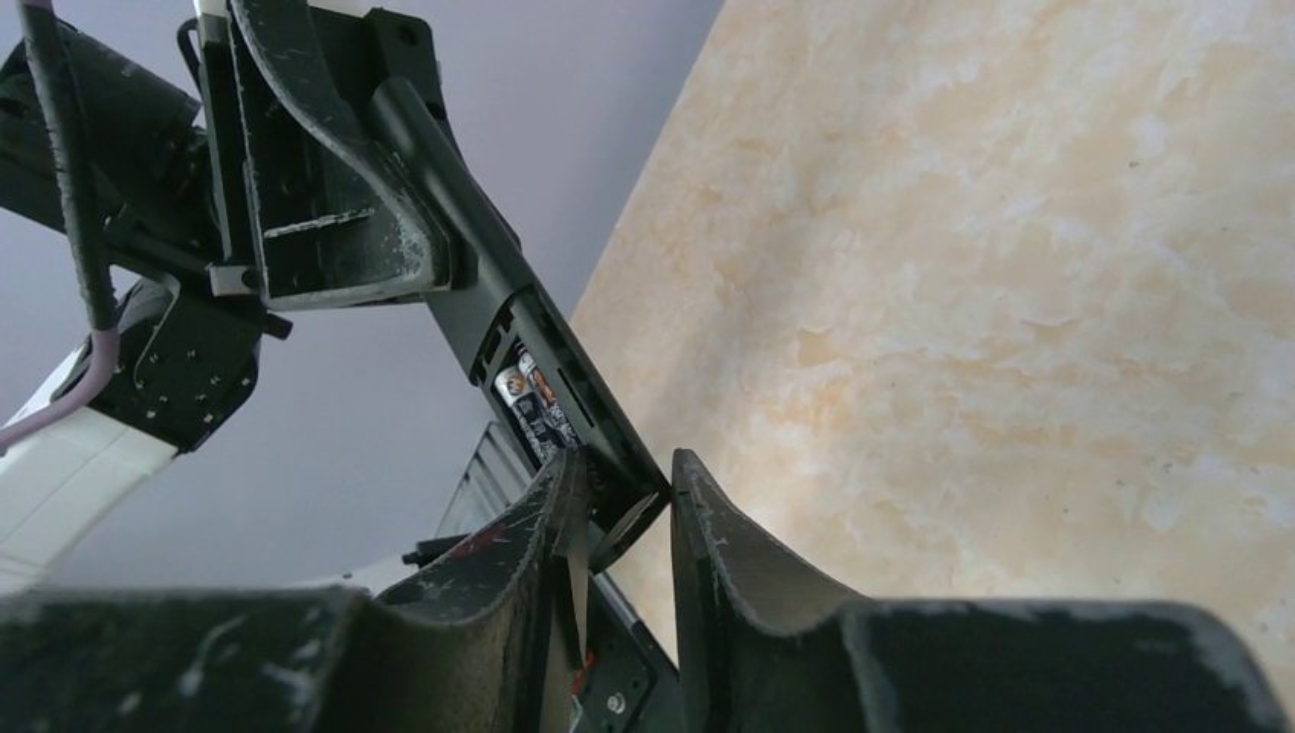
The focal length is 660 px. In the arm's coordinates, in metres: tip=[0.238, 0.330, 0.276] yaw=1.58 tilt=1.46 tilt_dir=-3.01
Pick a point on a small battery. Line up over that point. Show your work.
Small battery: pixel (524, 403)
Going straight down, the gripper lands at: (630, 461)
Offset right in the image ≈ -0.021 m
Offset up in the image ≈ 0.017 m
Image right, in the arm's axes = (cos(yaw), sin(yaw)) = (cos(1.58), sin(1.58)) = (-0.009, 1.000)
Image up, in the arm's axes = (-sin(yaw), cos(yaw)) = (-1.000, -0.009)
Move = offset right × image right + offset up × image up = -0.021 × (-0.009, 1.000) + 0.017 × (-1.000, -0.009) = (-0.017, -0.021) m
Goal = tip + move = (0.238, 0.330) + (-0.017, -0.021) = (0.221, 0.309) m
Distance to move = √((-0.017)² + (-0.021)²) = 0.027 m
Lined up before moving (within 0.02 m)? 0.027 ≥ 0.02, so no
